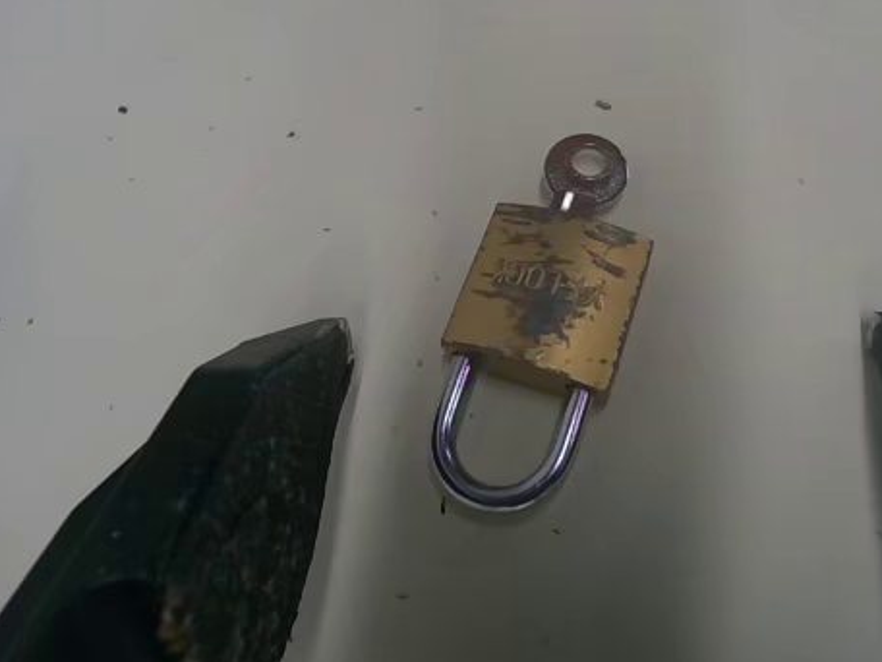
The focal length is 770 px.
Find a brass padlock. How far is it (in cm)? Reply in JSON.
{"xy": [542, 314], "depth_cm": 10.0}
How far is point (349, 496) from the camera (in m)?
0.10
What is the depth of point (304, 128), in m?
0.13
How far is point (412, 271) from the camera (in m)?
0.11
